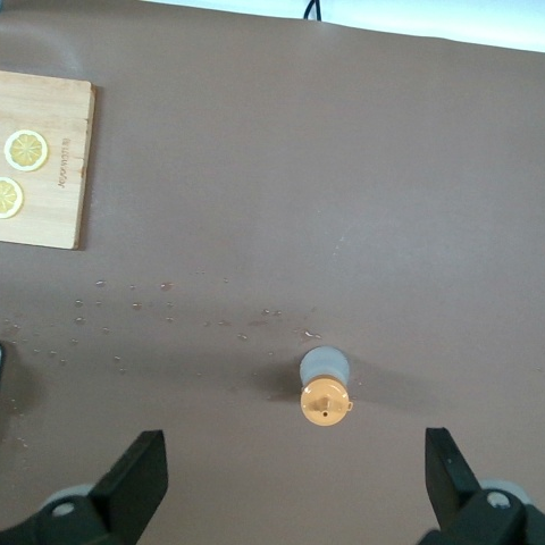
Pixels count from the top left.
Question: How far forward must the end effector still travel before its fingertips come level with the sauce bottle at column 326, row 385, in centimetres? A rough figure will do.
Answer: 31 centimetres forward.

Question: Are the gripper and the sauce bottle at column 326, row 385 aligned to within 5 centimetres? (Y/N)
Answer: N

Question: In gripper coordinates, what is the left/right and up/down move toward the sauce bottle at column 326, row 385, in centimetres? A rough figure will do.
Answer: 1 centimetre right and 10 centimetres down.

